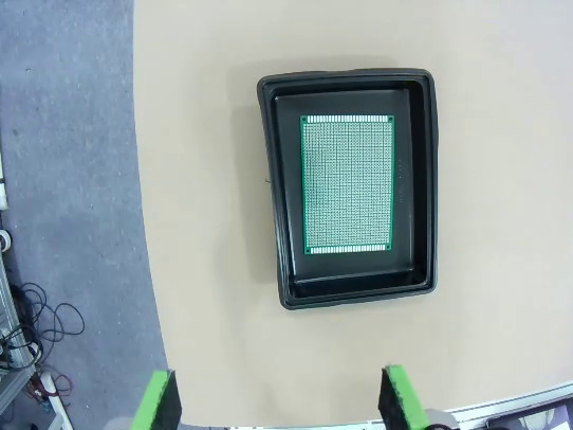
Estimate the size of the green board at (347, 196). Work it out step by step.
Actual span ≈ 12.0 cm
Edges: (347, 114), (347, 252)
Apparent span = 252 − 114 = 138 px
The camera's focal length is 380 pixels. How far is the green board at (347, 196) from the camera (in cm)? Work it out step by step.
Depth = focal length × actual span / apparent span = 380 × 12.0 / 138 = 33.0 cm
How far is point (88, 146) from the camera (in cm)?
110.4
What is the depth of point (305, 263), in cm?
33.9
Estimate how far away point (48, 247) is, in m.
1.228
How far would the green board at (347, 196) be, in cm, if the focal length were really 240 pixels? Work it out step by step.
Depth = focal length × actual span / apparent span = 240 × 12.0 / 138 = 20.9 cm
